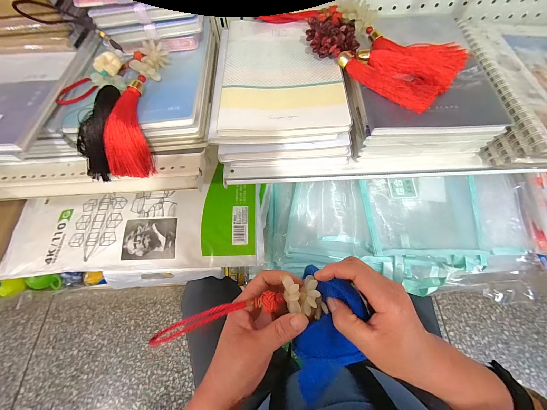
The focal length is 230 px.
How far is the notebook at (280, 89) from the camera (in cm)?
36.1
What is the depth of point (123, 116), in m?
0.30
